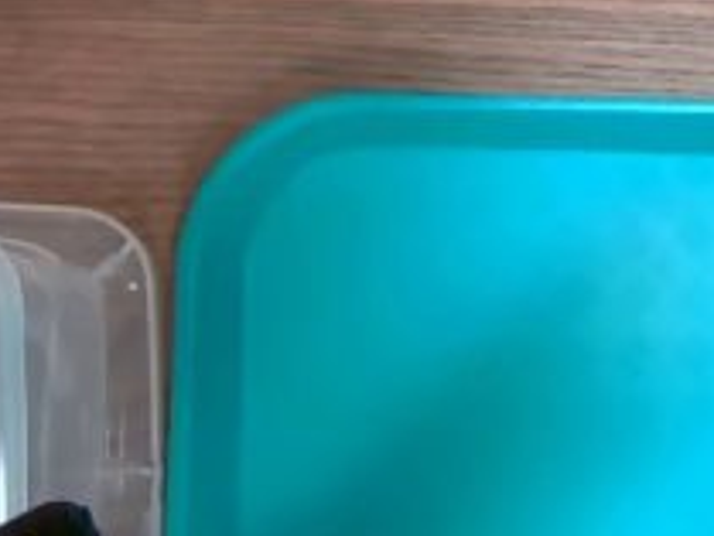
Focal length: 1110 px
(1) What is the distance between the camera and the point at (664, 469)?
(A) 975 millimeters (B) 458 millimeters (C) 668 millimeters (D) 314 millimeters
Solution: D
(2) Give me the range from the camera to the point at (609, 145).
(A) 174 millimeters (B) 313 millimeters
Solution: B
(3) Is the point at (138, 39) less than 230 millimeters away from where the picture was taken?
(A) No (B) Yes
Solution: A
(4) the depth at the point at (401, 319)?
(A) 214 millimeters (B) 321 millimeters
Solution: B
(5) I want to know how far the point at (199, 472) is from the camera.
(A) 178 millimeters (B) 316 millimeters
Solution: B
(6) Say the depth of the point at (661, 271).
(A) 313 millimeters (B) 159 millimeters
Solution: A
